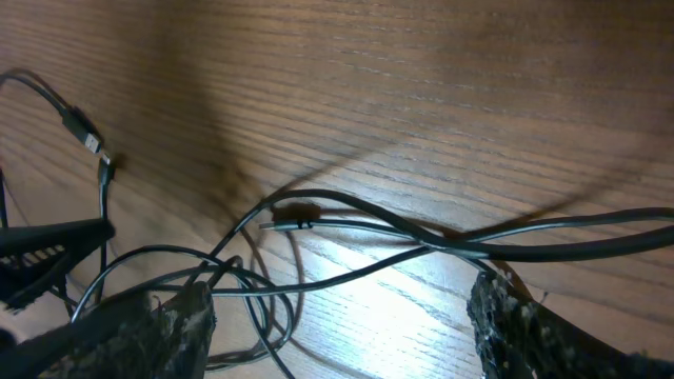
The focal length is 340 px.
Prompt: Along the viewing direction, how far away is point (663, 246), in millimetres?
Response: 151 millimetres.

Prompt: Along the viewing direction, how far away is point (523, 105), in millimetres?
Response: 158 millimetres.

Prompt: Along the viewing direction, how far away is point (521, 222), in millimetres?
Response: 171 millimetres.

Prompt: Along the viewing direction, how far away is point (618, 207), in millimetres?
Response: 154 millimetres.

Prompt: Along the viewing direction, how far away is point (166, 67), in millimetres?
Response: 232 millimetres.

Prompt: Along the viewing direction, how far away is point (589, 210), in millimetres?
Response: 158 millimetres.

